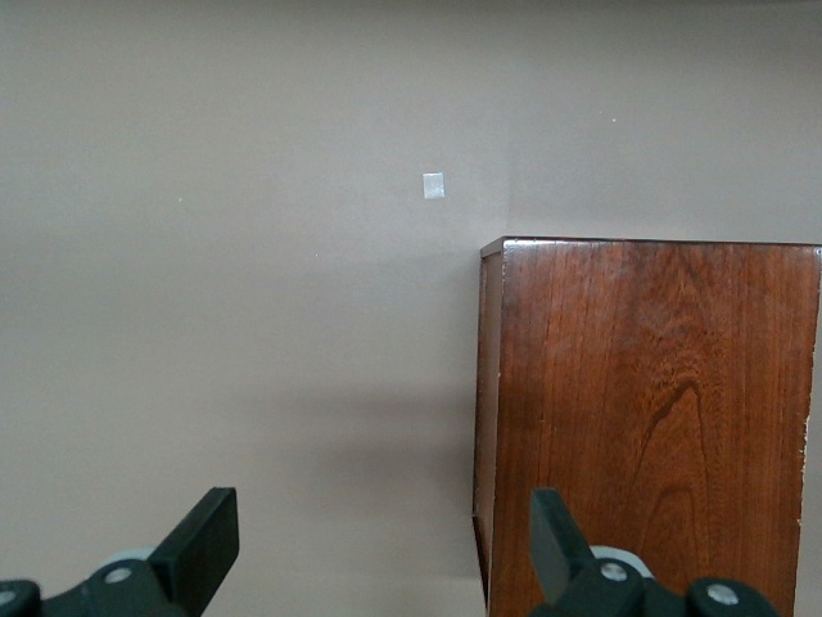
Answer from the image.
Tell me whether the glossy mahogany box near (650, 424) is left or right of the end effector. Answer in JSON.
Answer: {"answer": "right"}
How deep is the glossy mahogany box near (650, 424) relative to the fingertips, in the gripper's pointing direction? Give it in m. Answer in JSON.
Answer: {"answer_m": 0.240}
